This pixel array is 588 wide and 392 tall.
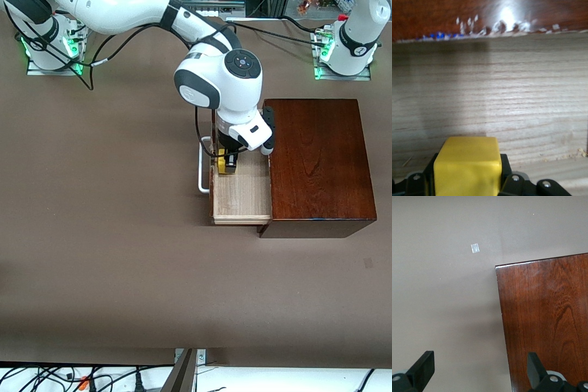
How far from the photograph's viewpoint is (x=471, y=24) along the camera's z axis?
89 millimetres

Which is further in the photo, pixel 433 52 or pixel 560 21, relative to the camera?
pixel 433 52

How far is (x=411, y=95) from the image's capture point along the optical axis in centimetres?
17.3

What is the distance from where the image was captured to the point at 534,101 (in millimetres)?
194

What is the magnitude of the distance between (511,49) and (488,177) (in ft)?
0.42

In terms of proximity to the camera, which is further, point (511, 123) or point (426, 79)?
point (511, 123)

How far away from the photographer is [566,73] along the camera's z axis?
19.5 cm

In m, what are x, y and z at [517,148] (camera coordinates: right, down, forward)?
(0.032, 0.059, 0.199)

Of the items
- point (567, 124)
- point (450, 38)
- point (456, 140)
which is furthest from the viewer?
point (567, 124)

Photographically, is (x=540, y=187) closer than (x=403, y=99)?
Yes

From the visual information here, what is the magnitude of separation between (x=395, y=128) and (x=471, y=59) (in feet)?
0.36

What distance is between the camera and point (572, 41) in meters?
0.19

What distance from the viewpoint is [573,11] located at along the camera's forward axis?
9.6 cm

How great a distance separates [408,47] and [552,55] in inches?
5.94

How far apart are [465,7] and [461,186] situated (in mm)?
113

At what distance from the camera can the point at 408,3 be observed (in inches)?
3.29

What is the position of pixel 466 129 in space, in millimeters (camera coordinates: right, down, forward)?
(-26, 35, 186)

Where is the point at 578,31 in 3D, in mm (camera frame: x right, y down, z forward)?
(50, -38, 99)

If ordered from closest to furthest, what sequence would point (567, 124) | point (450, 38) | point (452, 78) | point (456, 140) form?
point (450, 38) < point (456, 140) < point (452, 78) < point (567, 124)

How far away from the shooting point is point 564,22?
96 mm

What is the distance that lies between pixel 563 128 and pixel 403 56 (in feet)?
0.64

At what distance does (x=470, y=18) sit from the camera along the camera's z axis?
89 millimetres
